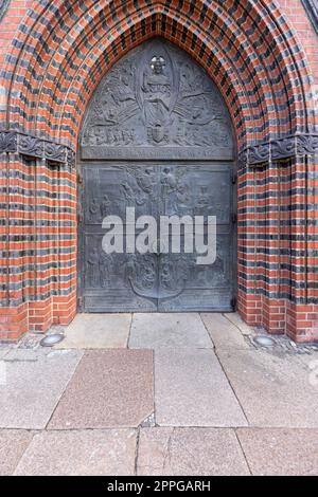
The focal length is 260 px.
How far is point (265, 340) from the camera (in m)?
3.109
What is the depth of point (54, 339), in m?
3.100
